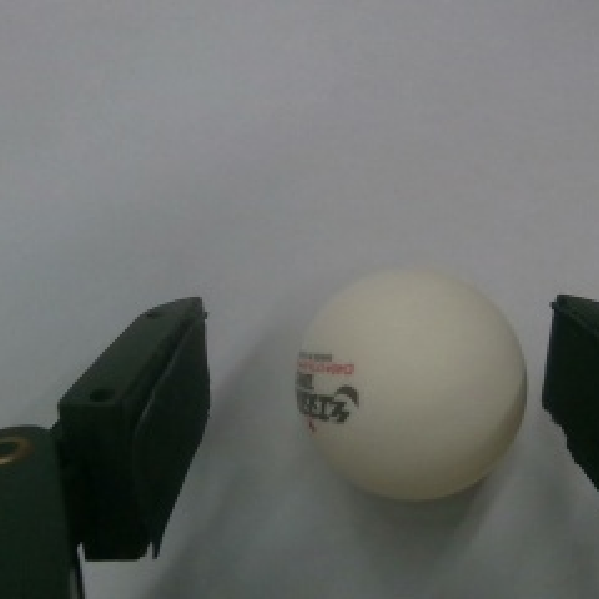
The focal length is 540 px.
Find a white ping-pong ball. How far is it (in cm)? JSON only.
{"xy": [413, 385], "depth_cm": 8.0}
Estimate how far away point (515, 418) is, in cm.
8.9
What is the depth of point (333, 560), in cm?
10.1
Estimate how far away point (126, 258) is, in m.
0.133
